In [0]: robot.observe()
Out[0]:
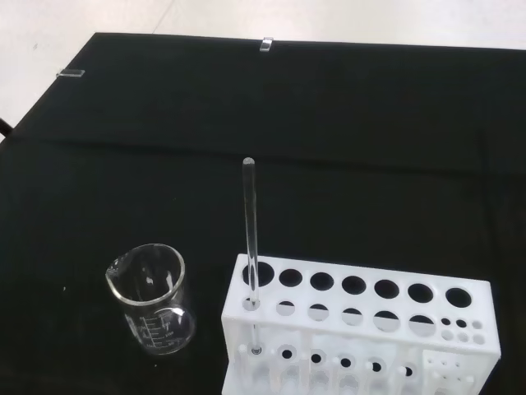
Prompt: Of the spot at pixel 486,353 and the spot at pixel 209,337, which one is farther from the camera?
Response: the spot at pixel 209,337

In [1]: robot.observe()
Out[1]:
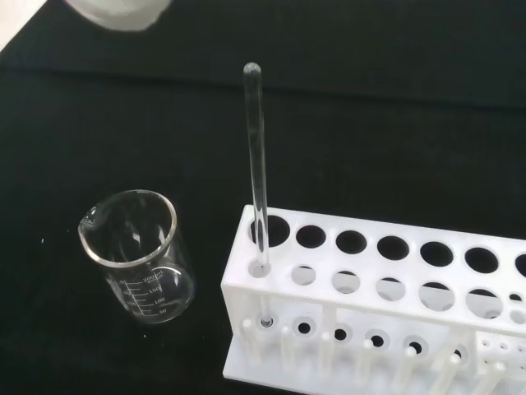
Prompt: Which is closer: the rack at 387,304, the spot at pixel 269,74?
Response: the rack at 387,304

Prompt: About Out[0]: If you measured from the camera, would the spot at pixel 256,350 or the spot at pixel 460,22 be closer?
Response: the spot at pixel 256,350

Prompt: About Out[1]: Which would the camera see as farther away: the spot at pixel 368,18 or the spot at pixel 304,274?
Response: the spot at pixel 368,18

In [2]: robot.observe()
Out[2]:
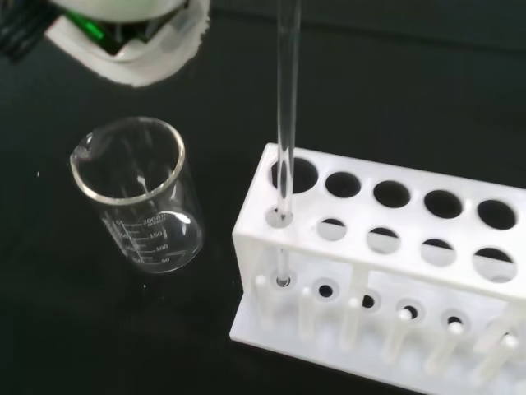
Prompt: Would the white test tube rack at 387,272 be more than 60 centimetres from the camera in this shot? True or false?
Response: false

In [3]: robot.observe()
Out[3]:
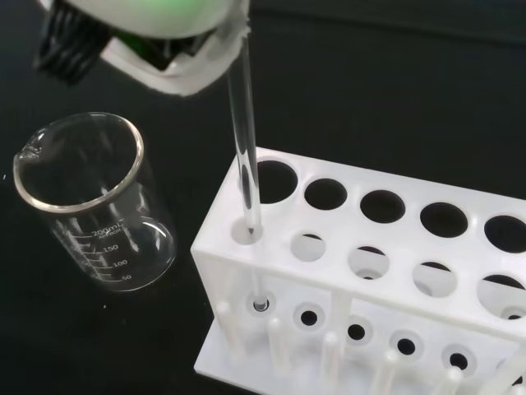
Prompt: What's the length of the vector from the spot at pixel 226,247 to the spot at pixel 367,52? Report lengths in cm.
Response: about 27.7 centimetres

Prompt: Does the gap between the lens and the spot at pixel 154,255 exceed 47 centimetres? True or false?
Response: false

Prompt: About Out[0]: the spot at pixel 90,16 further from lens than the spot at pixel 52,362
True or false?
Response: true

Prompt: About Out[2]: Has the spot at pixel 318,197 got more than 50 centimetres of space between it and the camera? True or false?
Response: false

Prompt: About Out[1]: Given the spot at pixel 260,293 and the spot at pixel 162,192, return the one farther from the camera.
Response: the spot at pixel 162,192

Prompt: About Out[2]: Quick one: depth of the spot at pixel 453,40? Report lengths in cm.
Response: about 49.5 centimetres

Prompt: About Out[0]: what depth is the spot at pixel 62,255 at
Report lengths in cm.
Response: about 59.7 centimetres

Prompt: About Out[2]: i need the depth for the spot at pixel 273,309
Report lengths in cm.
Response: about 31.9 centimetres

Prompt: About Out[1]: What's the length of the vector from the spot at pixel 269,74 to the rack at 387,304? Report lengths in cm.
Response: about 37.4 centimetres

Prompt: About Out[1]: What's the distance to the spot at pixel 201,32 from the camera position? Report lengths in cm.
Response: about 67.9 centimetres

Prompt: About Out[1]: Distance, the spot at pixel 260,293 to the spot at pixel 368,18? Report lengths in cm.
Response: about 47.6 centimetres

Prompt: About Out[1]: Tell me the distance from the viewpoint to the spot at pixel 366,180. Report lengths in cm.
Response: about 49.7 centimetres

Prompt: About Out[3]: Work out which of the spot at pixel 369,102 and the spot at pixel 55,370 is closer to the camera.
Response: the spot at pixel 55,370

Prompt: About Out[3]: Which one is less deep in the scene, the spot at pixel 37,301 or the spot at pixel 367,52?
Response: the spot at pixel 37,301

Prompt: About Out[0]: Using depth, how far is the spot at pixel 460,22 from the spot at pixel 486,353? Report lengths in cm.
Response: about 216.4 centimetres

